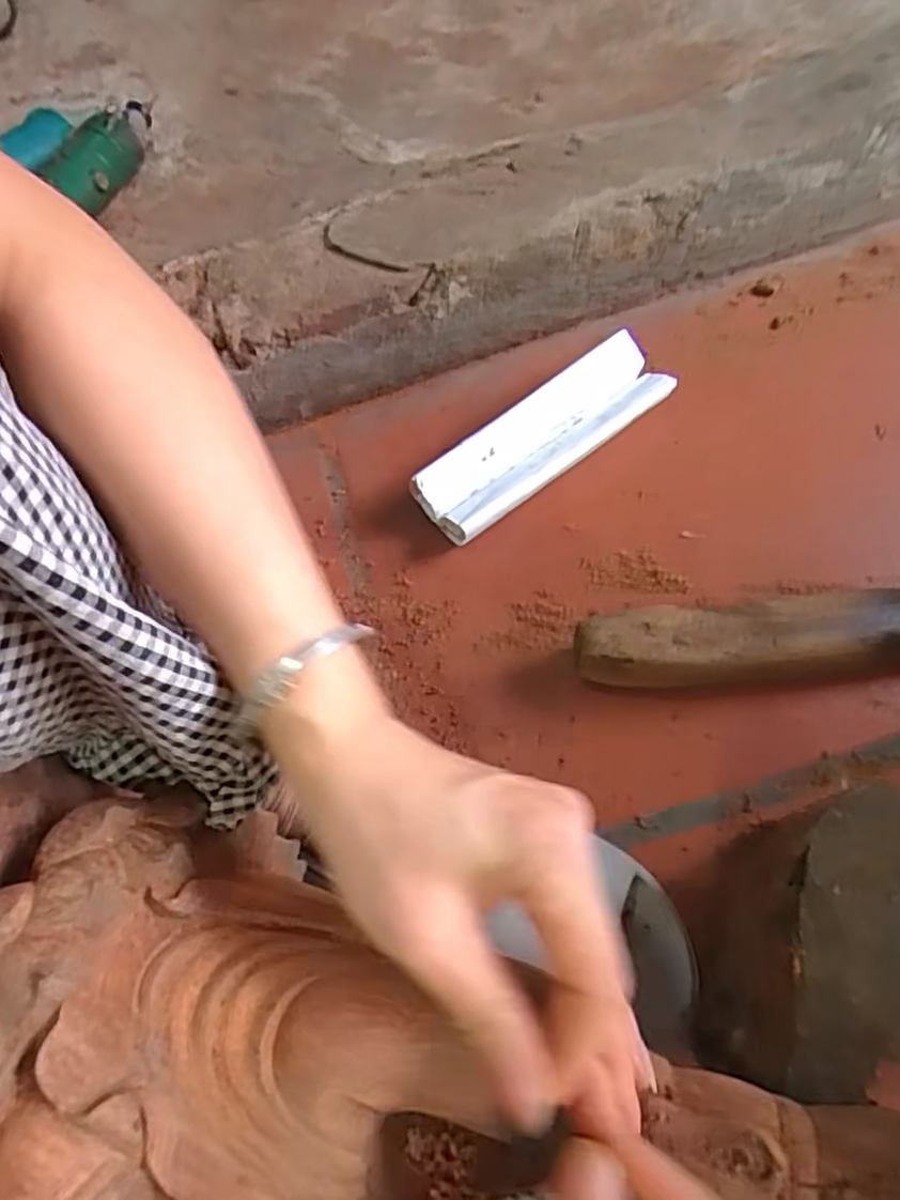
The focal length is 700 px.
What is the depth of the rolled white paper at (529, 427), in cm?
55.2
